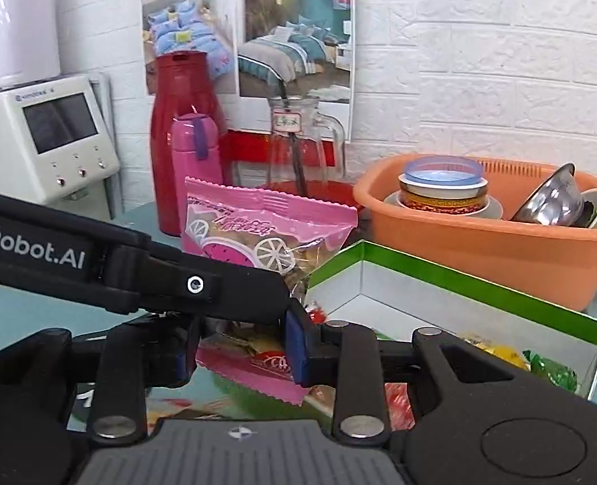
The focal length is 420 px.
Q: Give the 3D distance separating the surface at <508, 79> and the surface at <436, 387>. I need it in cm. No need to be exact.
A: That's roughly 59 cm.
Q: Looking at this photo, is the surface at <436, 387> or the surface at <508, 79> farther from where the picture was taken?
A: The surface at <508, 79> is further.
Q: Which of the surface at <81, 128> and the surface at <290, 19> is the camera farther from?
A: The surface at <81, 128>, it's more distant.
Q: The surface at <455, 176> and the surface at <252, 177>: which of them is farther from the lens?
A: The surface at <252, 177> is deeper.
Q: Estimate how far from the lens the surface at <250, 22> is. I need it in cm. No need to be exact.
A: The camera is 60 cm from the surface at <250, 22>.
